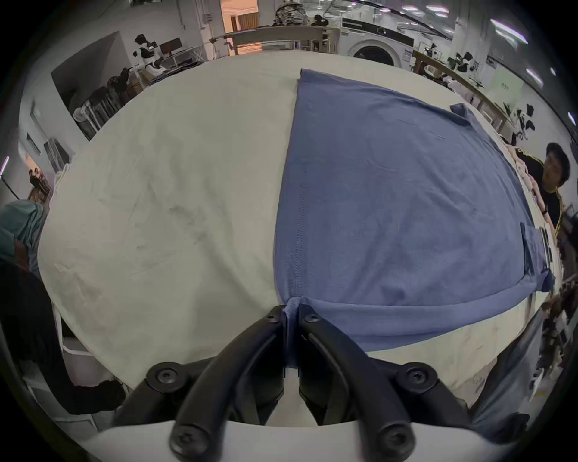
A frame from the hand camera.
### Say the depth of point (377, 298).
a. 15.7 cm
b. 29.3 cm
a

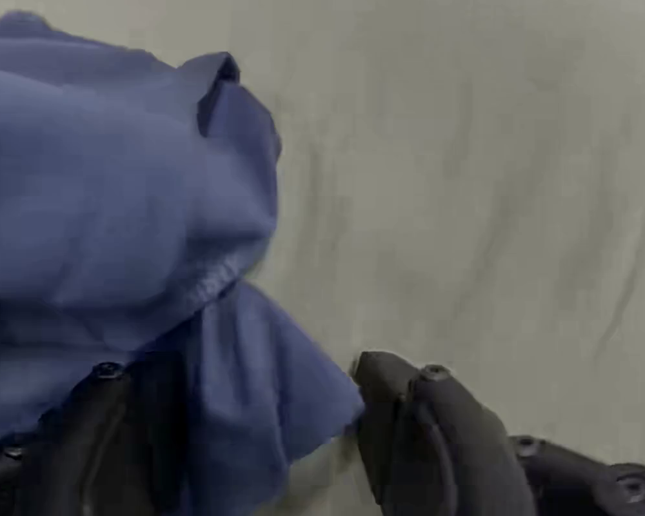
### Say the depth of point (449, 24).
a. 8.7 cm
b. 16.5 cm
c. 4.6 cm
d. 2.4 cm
b

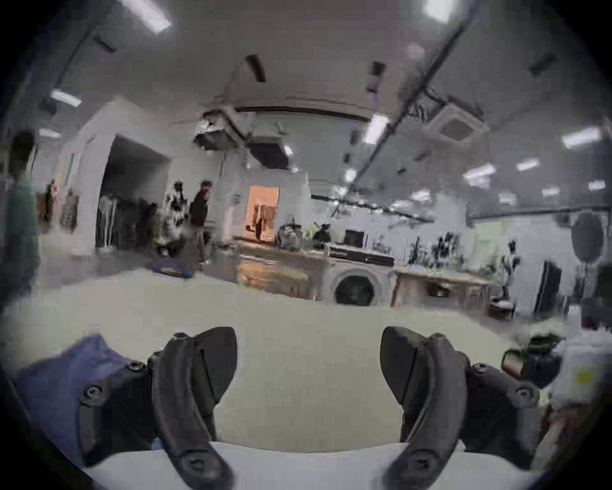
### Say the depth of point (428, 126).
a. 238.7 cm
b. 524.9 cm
a

